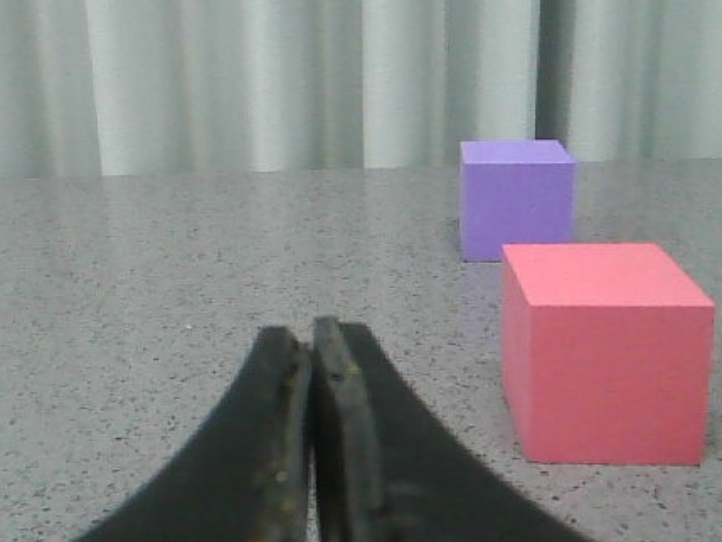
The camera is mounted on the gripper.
In this photo, of the spot at (145,534) and the spot at (130,154), the more distant one is the spot at (130,154).
The spot at (113,91) sits sixty-eight centimetres from the camera.
From the viewpoint of this photo, the spot at (480,180) is forty-seven centimetres away.
A string stretched from the spot at (145,534) to the spot at (480,180) would measure forty-two centimetres.
The photo places the spot at (414,224) at a depth of fifty-six centimetres.
The spot at (529,61) appears at a camera distance of sixty-nine centimetres.
